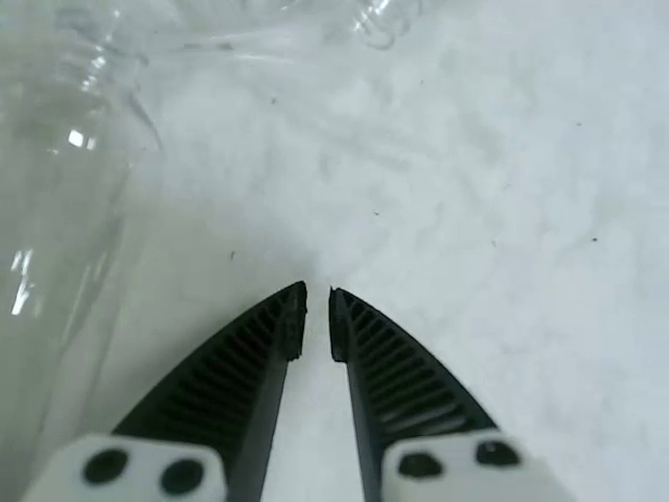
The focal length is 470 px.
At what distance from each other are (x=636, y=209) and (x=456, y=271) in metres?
0.067

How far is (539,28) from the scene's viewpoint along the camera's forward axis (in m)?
0.151

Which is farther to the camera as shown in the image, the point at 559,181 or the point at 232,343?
the point at 559,181

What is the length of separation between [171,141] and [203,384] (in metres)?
0.070

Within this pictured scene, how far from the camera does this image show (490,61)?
14.8cm

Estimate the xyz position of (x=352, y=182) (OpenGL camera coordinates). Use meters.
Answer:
(0.002, 0.020, -0.138)

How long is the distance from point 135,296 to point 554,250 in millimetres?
126

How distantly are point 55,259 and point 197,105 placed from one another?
0.055 meters

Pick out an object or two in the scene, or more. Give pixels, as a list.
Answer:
- clear bottle (63,209)

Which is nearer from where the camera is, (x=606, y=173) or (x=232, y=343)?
(x=232, y=343)

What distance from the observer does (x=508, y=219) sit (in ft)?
0.483

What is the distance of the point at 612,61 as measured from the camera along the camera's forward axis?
0.512 feet

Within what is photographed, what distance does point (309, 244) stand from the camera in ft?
0.442

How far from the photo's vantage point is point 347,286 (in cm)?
13.7

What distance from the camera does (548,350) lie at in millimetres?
149

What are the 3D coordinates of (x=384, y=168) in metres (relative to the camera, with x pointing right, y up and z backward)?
(0.012, 0.025, -0.140)

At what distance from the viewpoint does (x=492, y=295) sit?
0.145 meters

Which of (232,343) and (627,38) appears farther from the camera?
(627,38)
